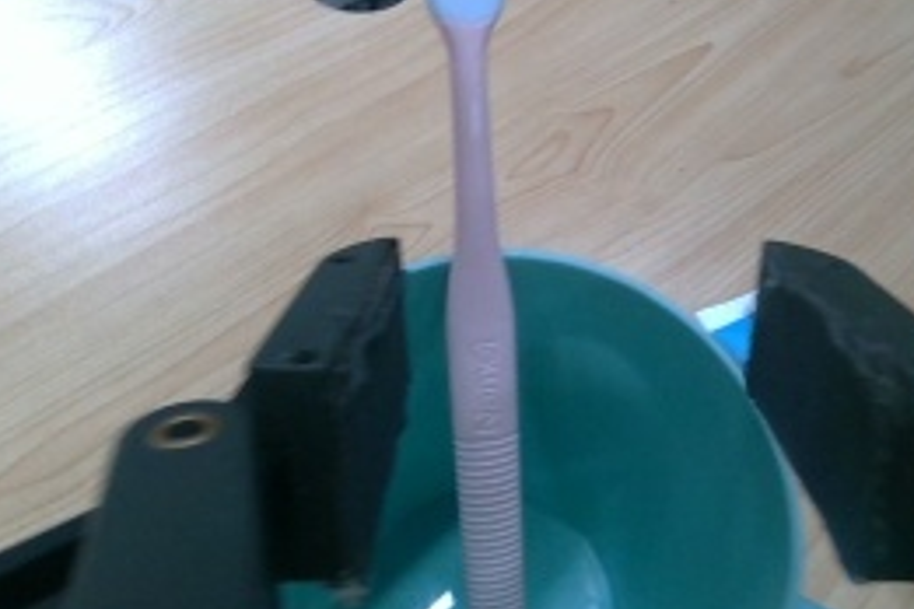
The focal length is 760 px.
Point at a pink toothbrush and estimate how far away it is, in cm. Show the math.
Pixel: (481, 243)
Opposite edges: (449, 312), (512, 310)
Size in the image = √((512 − 449)² + (312 − 310)²) = 63 px
Real size ≈ 1.1 cm
Distance = focal length × real size ÷ size in the image = 760 × 1.1 ÷ 63 = 13.3 cm
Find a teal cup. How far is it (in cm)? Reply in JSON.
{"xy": [667, 470], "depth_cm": 16.1}
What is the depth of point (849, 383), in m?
0.084
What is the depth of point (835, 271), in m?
0.100
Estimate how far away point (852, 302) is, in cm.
9.2
